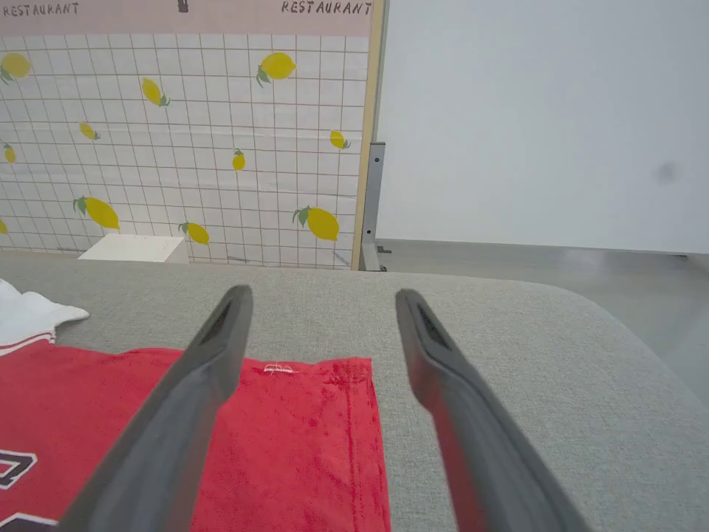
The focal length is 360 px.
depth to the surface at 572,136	1012 millimetres.
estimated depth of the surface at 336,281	432 millimetres.
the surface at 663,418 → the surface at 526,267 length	940 millimetres.
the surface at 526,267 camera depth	1197 millimetres.
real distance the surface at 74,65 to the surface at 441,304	905 millimetres.
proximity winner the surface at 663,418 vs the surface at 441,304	The surface at 663,418.
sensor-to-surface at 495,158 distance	1036 millimetres.
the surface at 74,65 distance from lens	719 millimetres.
